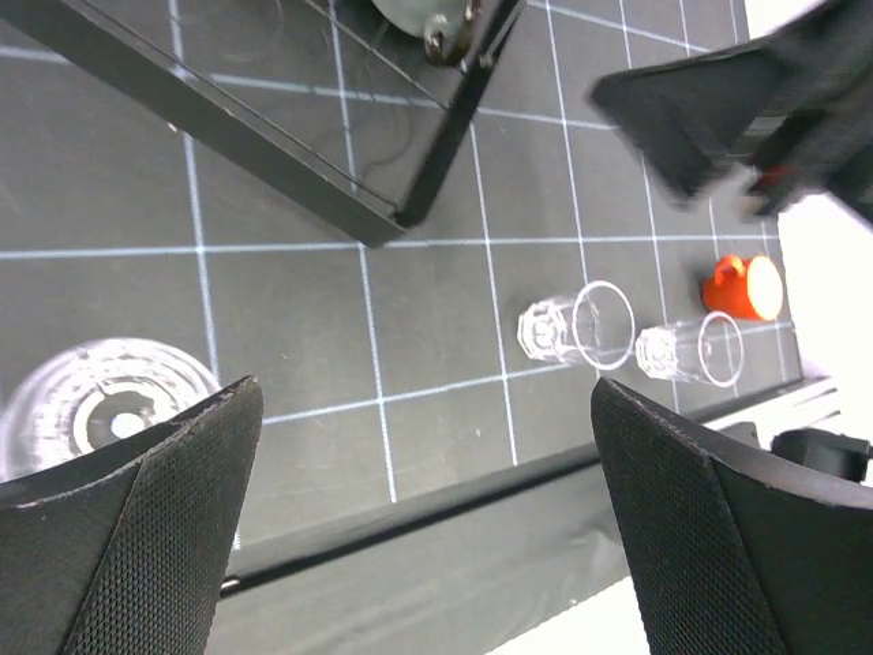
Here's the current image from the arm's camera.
Prompt: how far do the fingers have to go forward to get to the glossy grey mug at pixel column 444, row 23
Response: roughly 304 mm

Prompt: State whether the glossy grey mug at pixel column 444, row 23 appears left or right of the gripper.
Response: right

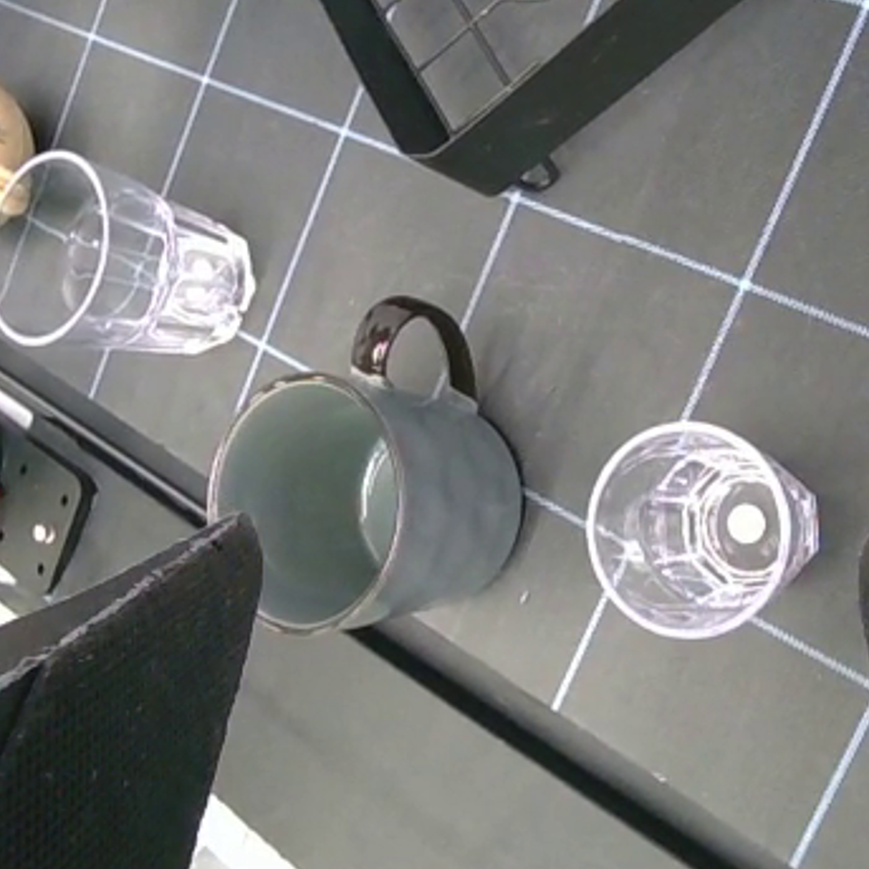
Prompt: how far do the fingers have to go forward to get to the grey handled mug at pixel column 365, row 478
Response: roughly 171 mm

Prompt: State whether the grey handled mug at pixel column 365, row 478 appears left or right of the gripper.
Response: left

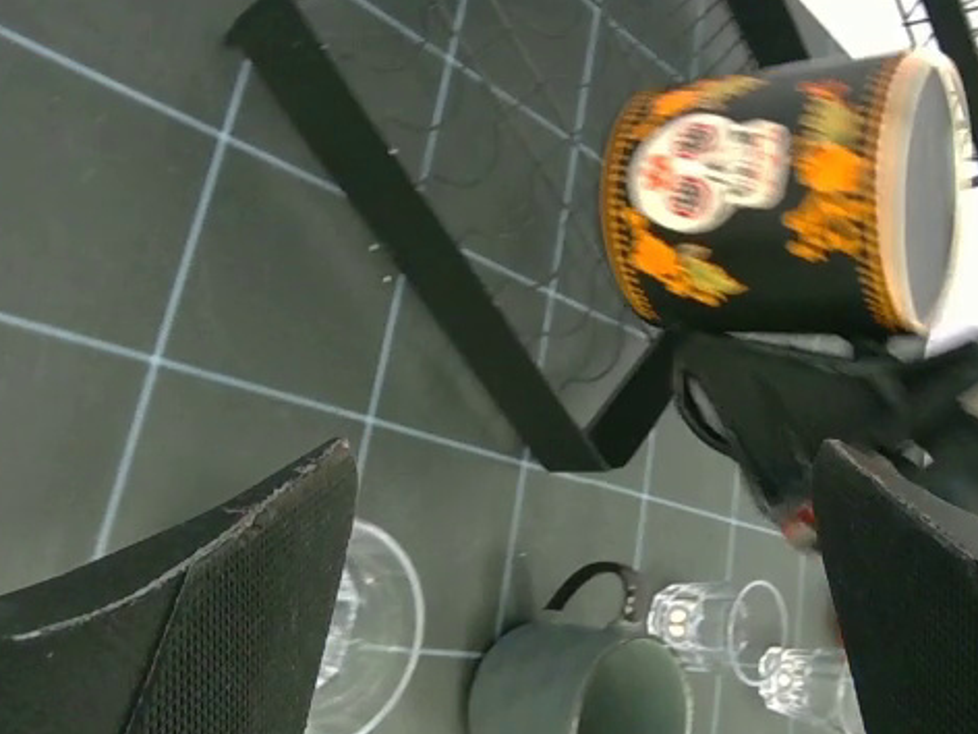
Prompt: how far do the fingers have to go forward to get to the grey handled mug at pixel column 564, row 710
Response: roughly 35 mm

Prompt: State whether the grey handled mug at pixel column 564, row 710 appears left or right of the gripper.
Response: left

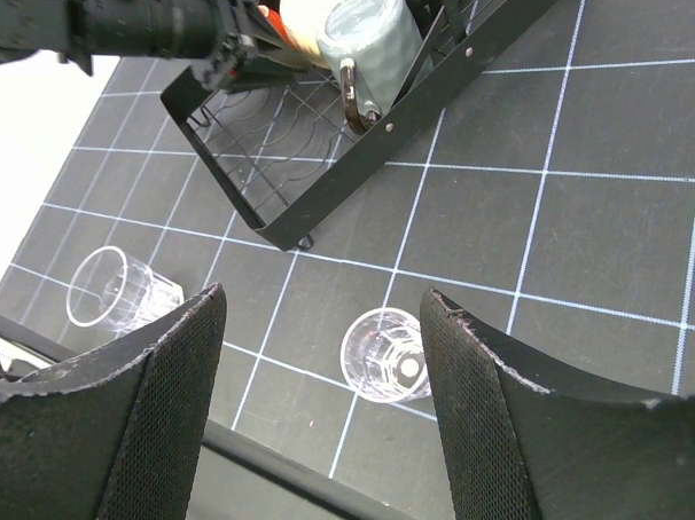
Prompt: how far do the fingers have to go forward to get to the rack at pixel column 280, row 150
Response: roughly 339 mm

Prompt: State whether the rack at pixel column 280, row 150 appears left or right of the gripper.
Response: left

